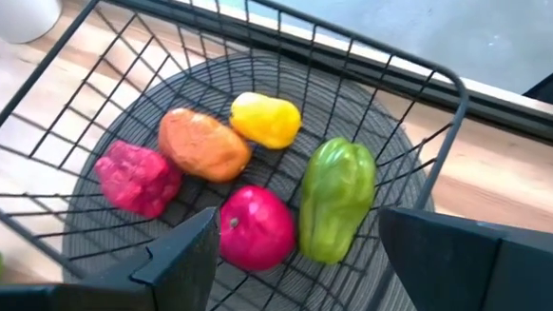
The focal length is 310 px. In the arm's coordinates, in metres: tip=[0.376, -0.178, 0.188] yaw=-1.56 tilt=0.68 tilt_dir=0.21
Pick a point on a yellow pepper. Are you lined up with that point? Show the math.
Yellow pepper: at (266, 120)
Where the gripper would land if lowered vertically: (314, 243)
Offset right in the picture ≈ -0.040 m
Offset up in the picture ≈ 0.108 m
Picture right, in the arm's axes = (cos(yaw), sin(yaw)) = (cos(-1.56), sin(-1.56)) = (0.011, -1.000)
Picture up, in the arm's axes = (-sin(yaw), cos(yaw)) = (1.000, 0.011)
Move = offset right × picture right + offset up × picture up = -0.040 × (0.011, -1.000) + 0.108 × (1.000, 0.011) = (0.108, 0.041) m
Goal = tip + move = (0.376, -0.178) + (0.108, 0.041) = (0.484, -0.137) m
Length of the move = √(0.108² + 0.041²) = 0.116 m
Lined up (within 0.02 m)? 0.116 ≥ 0.02, so no
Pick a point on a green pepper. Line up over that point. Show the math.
Green pepper: at (336, 200)
Where the gripper would land if lowered vertically: (314, 243)
Offset right in the picture ≈ 0.018 m
Offset up in the picture ≈ 0.031 m
Picture right, in the arm's axes = (cos(yaw), sin(yaw)) = (cos(-1.56), sin(-1.56)) = (0.011, -1.000)
Picture up, in the arm's axes = (-sin(yaw), cos(yaw)) = (1.000, 0.011)
Move = offset right × picture right + offset up × picture up = 0.018 × (0.011, -1.000) + 0.031 × (1.000, 0.011) = (0.031, -0.018) m
Goal = tip + move = (0.376, -0.178) + (0.031, -0.018) = (0.407, -0.196) m
Length of the move = √(0.031² + (-0.018)²) = 0.036 m
Lined up to begin with (within 0.02 m)? 0.036 ≥ 0.02, so no
